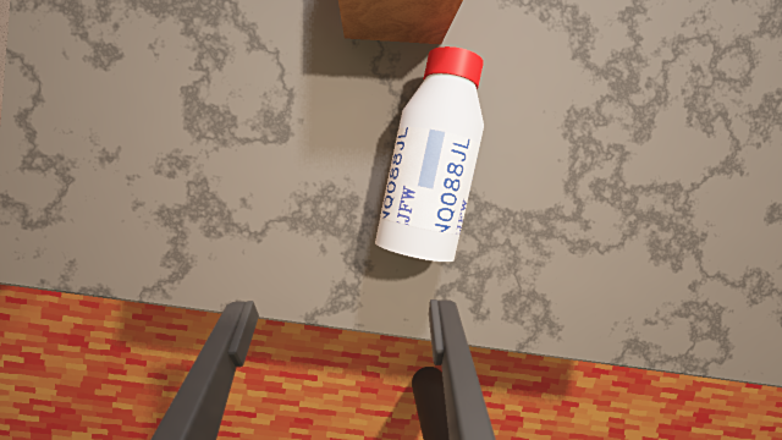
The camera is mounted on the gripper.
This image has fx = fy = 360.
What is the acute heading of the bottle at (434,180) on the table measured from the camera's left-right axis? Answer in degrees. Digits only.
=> 78
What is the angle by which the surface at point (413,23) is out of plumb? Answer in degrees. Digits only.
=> 0
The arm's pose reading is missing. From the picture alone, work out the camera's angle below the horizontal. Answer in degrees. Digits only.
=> 84
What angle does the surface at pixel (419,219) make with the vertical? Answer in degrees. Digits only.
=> 79
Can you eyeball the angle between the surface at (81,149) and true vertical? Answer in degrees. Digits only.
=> 90
